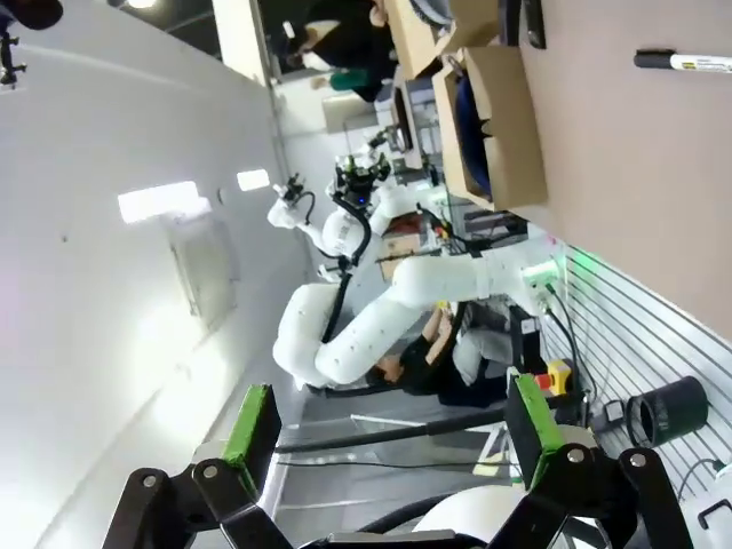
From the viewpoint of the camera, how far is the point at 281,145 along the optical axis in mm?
6052

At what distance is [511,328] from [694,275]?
2356 millimetres

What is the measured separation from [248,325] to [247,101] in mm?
2969

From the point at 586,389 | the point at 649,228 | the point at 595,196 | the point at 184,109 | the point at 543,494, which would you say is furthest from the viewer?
the point at 184,109

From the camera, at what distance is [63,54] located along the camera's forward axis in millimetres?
1770

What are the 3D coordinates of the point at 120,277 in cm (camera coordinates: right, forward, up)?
(-153.9, 231.0, 4.5)

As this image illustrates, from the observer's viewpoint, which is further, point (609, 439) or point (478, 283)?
point (478, 283)

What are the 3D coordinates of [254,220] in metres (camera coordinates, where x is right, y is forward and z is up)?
(-1.289, 4.686, 0.748)

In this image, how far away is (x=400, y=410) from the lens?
14.479 ft

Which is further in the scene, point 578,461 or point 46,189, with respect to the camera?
point 46,189

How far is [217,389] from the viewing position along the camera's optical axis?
3244mm

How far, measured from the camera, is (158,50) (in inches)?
113.79

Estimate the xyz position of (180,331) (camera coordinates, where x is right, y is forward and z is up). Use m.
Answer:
(-1.376, 2.875, -0.345)

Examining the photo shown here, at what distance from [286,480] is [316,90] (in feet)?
17.574

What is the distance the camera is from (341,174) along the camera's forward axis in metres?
1.127

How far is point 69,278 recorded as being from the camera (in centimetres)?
186.2

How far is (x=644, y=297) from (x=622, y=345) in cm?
13.1

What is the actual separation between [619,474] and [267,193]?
17.861 feet

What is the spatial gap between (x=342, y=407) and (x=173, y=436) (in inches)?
90.32

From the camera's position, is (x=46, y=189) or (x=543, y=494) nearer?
(x=543, y=494)

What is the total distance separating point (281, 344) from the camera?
1029mm

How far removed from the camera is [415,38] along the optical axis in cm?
74.5

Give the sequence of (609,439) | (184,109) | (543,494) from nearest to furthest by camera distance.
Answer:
(543,494)
(609,439)
(184,109)
